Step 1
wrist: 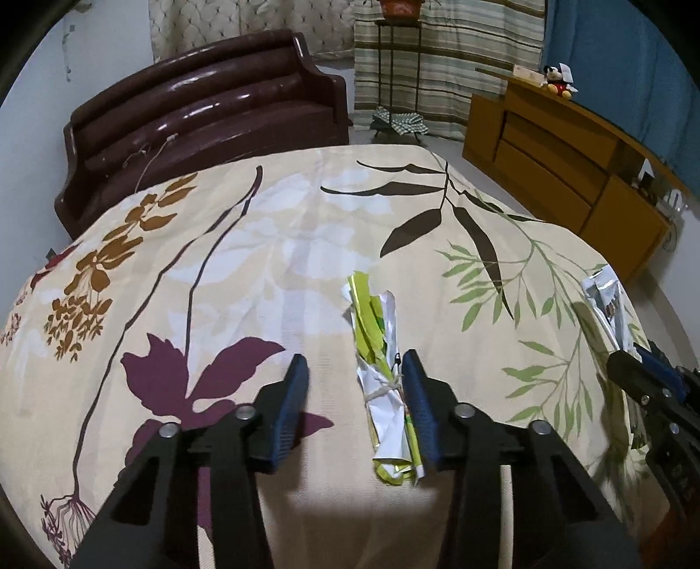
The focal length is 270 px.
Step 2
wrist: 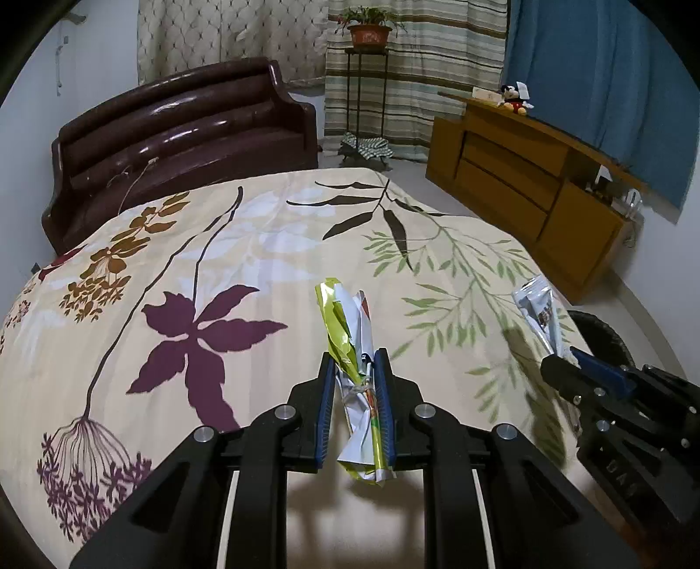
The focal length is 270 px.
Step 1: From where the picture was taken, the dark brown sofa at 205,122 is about 128.3 cm away.
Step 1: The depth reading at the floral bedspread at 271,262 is 16.7 cm.
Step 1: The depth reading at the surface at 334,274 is 15.9 cm.
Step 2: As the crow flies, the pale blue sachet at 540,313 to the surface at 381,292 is 12.0 cm.
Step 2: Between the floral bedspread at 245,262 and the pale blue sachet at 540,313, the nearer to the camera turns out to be the pale blue sachet.
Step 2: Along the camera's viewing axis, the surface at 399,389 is 9.2 cm out.
